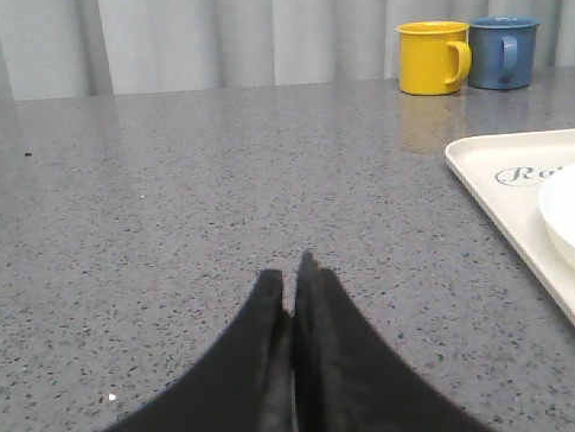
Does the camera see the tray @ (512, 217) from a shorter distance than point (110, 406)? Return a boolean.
False
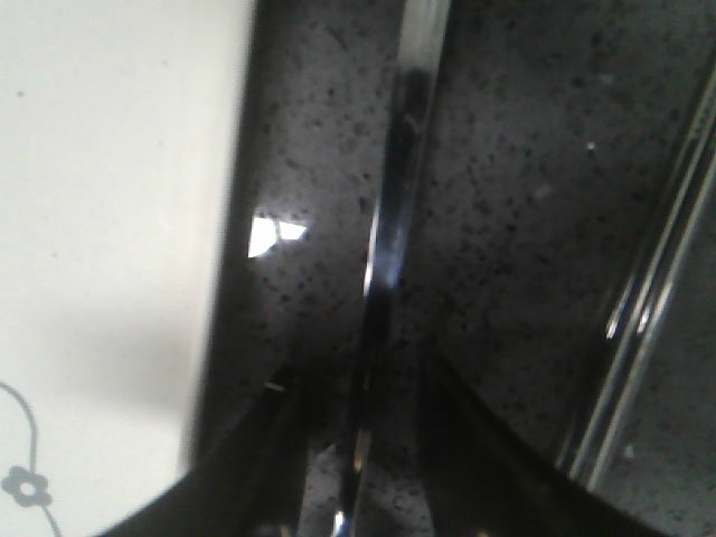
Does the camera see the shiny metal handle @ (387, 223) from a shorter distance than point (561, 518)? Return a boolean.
False
